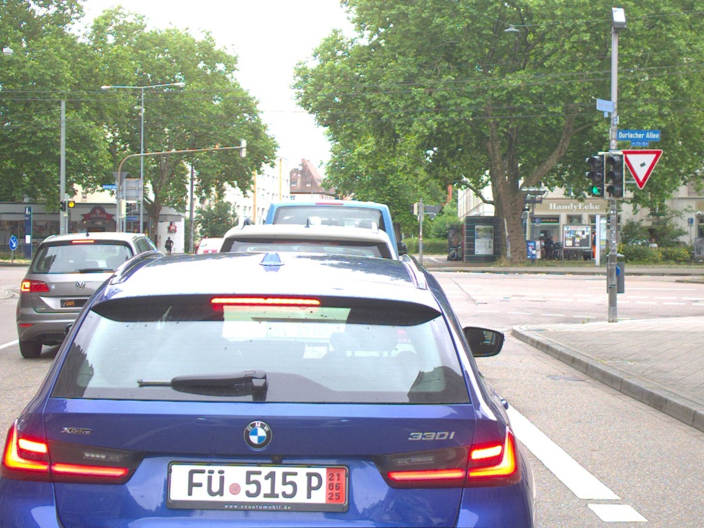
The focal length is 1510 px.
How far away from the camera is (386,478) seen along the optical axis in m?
4.32

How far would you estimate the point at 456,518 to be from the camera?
14.4 feet

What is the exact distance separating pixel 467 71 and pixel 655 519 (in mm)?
62348

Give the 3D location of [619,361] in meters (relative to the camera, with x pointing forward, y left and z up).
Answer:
(18.08, -3.21, -1.16)

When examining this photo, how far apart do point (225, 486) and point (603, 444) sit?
756 cm

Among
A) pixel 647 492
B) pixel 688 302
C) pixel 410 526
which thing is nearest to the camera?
pixel 410 526

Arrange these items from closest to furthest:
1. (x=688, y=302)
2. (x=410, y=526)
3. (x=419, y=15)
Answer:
(x=410, y=526) < (x=688, y=302) < (x=419, y=15)

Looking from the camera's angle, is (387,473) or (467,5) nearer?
(387,473)

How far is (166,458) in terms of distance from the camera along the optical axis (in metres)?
4.30

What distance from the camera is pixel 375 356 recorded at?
511 cm

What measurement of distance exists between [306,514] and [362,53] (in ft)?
235

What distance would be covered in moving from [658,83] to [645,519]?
6060cm

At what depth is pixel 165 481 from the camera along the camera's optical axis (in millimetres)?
4372

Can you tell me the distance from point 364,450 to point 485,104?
215ft

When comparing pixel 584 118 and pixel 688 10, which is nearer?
pixel 688 10

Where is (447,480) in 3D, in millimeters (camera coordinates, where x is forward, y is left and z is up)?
(4375, -276, -624)

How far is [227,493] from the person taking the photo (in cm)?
442

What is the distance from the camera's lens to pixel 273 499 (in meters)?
4.40

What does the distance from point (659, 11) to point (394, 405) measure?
65068 mm

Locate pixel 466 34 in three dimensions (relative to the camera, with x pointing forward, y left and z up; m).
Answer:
(68.15, -5.19, 10.32)

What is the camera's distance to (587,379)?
1712cm

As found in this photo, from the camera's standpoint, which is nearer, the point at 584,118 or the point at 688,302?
the point at 688,302

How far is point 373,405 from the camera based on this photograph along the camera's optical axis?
14.7ft
